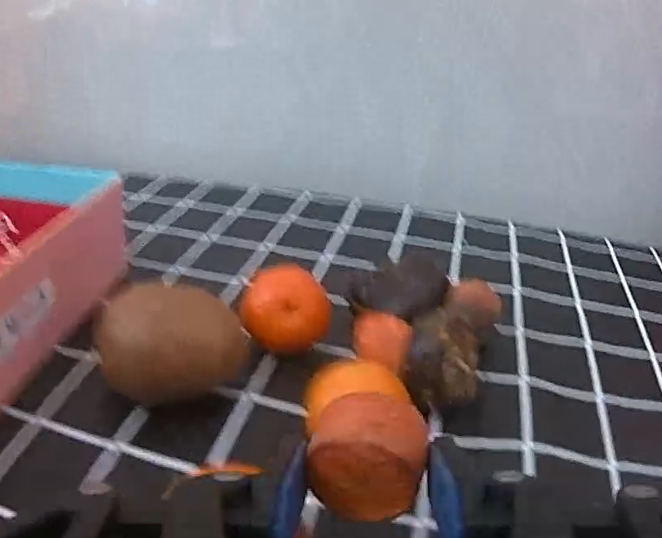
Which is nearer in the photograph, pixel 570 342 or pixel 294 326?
pixel 294 326

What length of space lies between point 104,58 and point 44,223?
0.748ft

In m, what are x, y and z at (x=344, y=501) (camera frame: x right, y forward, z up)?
(0.002, 0.117, -0.047)

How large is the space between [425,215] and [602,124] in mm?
158

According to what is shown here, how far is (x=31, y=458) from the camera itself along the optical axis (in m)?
0.203

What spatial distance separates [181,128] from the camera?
0.502 m

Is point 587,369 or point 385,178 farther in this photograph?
point 385,178

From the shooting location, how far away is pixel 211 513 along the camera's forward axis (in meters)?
0.081

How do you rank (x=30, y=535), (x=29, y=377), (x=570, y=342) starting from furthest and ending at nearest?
1. (x=570, y=342)
2. (x=29, y=377)
3. (x=30, y=535)

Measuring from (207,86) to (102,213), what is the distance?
0.229m

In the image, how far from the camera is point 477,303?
283mm

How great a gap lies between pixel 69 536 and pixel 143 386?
0.155 meters

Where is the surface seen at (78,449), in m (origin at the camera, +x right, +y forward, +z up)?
(-0.097, 0.210, -0.067)

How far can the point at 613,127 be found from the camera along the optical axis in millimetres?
427

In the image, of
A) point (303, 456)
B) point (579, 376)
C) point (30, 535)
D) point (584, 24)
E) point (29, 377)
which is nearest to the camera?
point (30, 535)

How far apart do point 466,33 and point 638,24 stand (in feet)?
0.439

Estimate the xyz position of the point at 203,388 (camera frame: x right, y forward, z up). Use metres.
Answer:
(-0.050, 0.231, -0.046)

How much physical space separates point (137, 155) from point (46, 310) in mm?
299

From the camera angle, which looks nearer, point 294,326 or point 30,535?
point 30,535

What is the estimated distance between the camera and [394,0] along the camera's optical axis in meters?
0.425

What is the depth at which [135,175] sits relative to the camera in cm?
47.8

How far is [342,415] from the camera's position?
0.123m

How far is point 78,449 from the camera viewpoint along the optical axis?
0.210 meters
